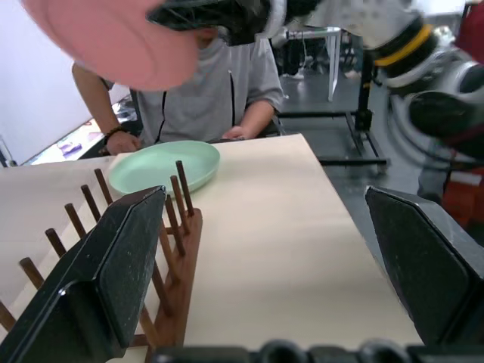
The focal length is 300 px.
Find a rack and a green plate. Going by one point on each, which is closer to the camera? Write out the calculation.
Rack: at (181, 289), depth ≈ 28.9 cm
Green plate: at (162, 165), depth ≈ 55.4 cm
Depths: 28.9 < 55.4
Answer: rack
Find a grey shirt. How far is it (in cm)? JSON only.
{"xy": [220, 90], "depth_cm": 91.6}
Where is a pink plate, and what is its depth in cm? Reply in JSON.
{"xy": [113, 38], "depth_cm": 27.0}
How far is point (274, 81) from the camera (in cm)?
95.2
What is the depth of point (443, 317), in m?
0.066
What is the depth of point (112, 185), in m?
0.487
